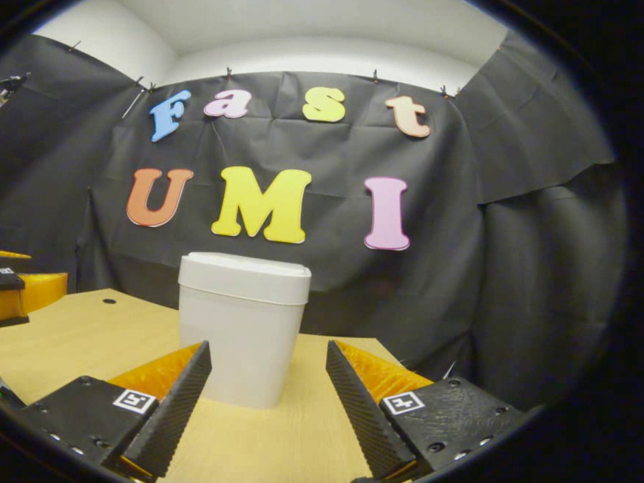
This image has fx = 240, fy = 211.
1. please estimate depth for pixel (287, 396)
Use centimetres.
The camera is 38.0cm from pixel (287, 396).
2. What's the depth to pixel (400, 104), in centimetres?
Somewhere near 88.3cm.
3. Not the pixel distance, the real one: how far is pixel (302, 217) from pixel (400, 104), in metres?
0.770m
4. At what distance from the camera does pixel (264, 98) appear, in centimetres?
Roughly 91.0cm from the viewpoint.
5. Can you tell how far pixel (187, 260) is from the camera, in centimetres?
Looks like 29.3cm.
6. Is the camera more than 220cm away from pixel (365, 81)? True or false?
false
